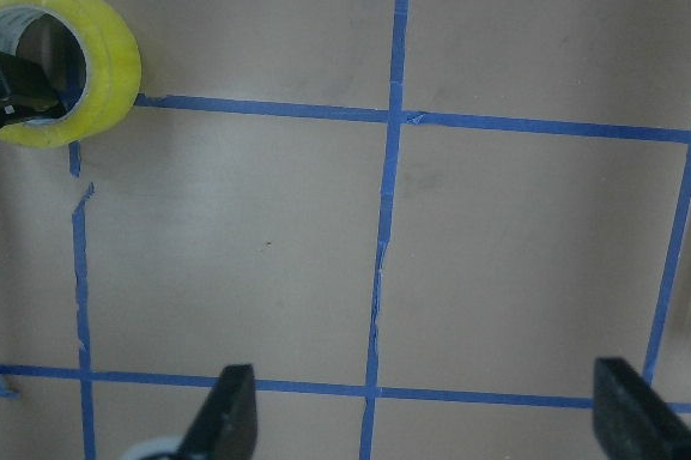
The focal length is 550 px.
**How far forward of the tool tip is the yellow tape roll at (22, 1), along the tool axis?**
214 millimetres.

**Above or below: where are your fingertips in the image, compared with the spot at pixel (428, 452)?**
Above.

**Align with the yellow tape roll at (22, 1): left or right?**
Left.

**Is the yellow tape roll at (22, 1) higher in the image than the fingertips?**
Yes.

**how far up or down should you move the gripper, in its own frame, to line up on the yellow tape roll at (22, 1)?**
Up: 151 millimetres.

